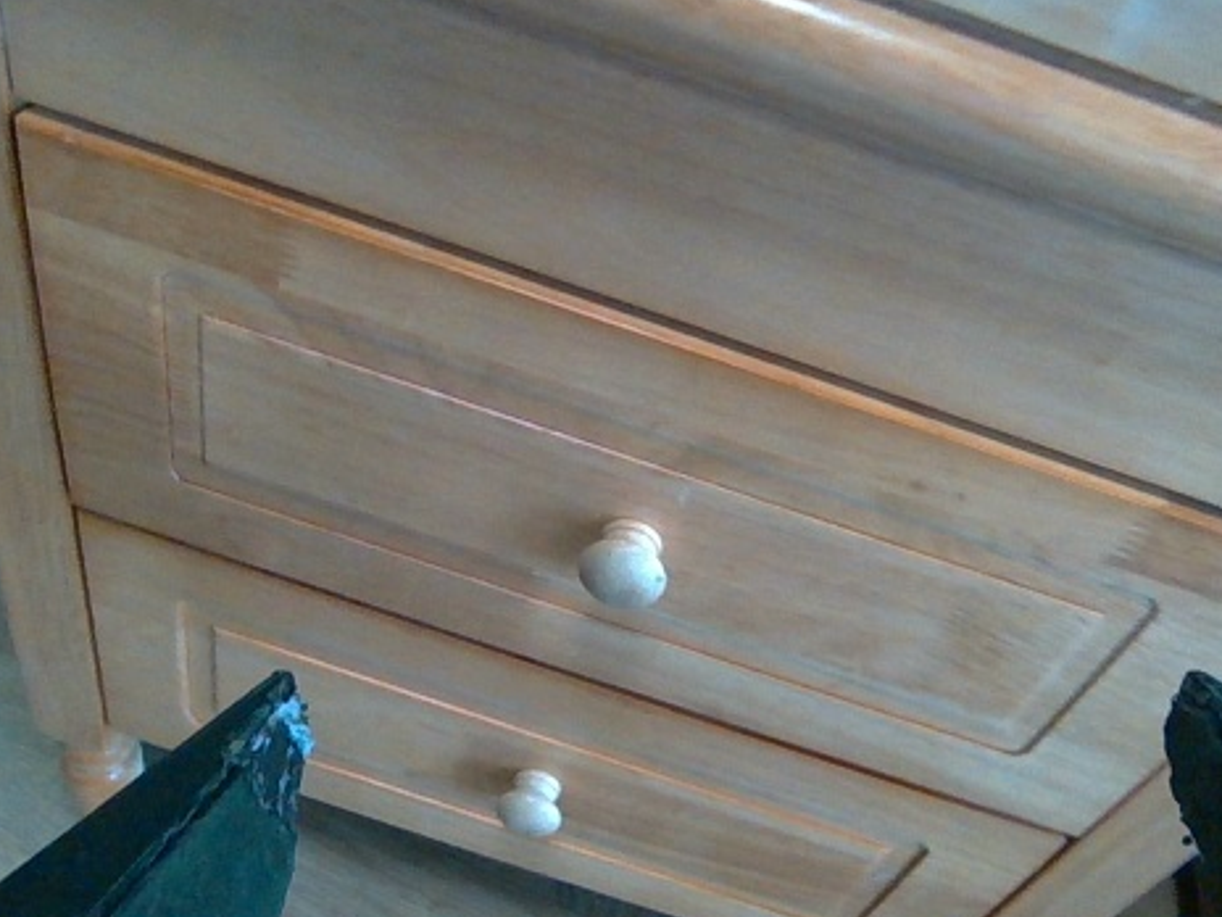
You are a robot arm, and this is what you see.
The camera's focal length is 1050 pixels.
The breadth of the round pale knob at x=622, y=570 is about 0.023 m.
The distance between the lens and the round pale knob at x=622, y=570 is 0.294 m.
